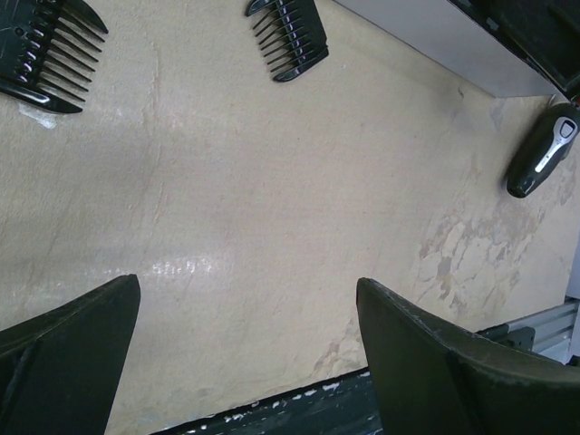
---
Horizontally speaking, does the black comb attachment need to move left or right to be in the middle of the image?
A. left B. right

B

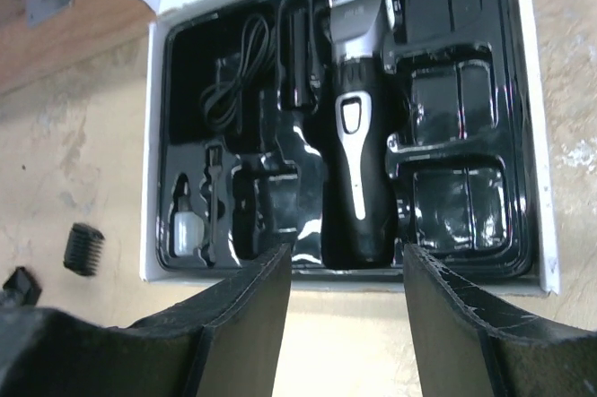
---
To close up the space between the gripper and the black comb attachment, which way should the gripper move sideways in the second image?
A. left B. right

A

